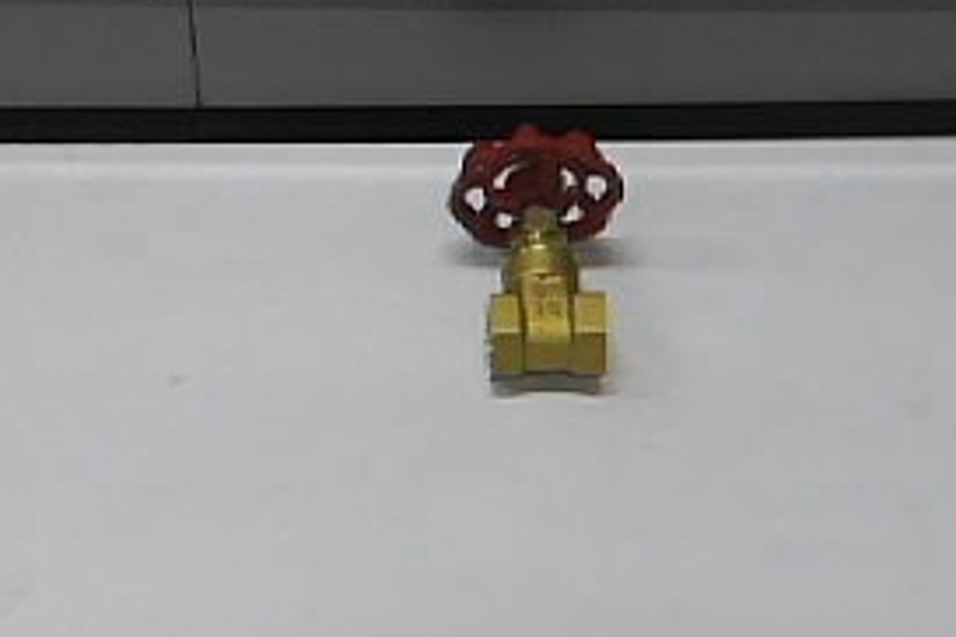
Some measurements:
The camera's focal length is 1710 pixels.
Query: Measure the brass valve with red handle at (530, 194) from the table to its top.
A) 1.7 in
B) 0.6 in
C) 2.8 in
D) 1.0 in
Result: A
